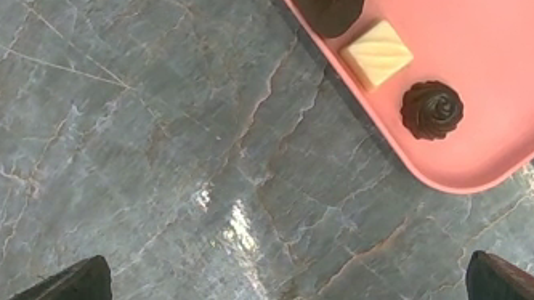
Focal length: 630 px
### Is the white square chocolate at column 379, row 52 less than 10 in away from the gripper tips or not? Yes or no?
Yes

